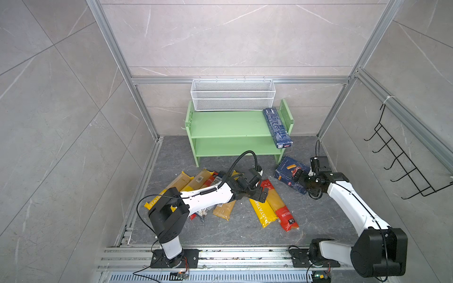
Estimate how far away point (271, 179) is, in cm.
100.8
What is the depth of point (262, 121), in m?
0.928
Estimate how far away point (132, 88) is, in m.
0.942
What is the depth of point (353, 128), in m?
0.956
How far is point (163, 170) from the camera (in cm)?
105.4
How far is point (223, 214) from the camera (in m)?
0.853
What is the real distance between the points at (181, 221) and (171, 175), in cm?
61.8
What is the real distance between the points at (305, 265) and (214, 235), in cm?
41.5
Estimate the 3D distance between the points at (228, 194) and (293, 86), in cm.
75.7
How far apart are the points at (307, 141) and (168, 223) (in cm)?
106.3
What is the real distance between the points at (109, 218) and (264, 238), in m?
0.727
